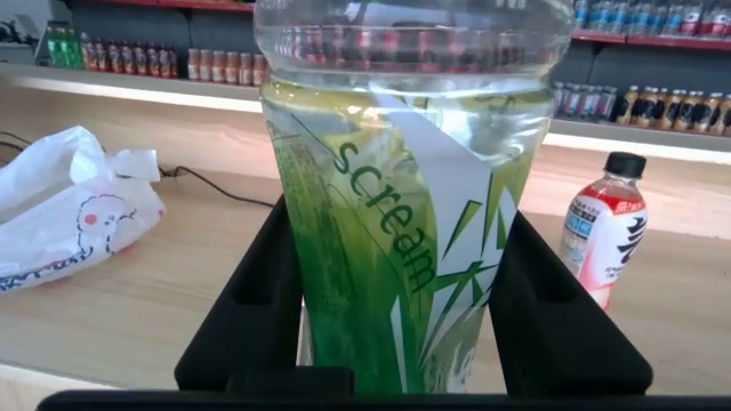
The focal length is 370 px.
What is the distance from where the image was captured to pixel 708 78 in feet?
5.744

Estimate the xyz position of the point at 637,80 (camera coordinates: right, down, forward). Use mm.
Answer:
(1340, -607, 1787)

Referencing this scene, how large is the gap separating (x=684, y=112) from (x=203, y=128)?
1991 mm

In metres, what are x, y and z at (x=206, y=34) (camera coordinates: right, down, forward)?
(-0.890, -0.967, 2.094)

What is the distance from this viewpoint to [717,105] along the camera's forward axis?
5.327 ft

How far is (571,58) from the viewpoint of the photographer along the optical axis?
5.869 feet

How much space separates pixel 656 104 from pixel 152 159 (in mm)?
1986

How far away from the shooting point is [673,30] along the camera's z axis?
5.302 feet

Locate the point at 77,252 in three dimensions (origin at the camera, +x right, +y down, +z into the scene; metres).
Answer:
(-0.285, 0.048, 0.367)

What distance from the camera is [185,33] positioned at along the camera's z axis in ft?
6.933

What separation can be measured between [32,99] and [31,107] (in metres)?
0.016

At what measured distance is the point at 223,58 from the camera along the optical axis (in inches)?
78.58

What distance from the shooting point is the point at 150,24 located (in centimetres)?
211.8

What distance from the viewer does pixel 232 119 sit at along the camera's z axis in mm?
702

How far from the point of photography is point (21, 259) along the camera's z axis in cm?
33.1

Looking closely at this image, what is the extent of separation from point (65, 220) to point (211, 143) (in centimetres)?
38.0
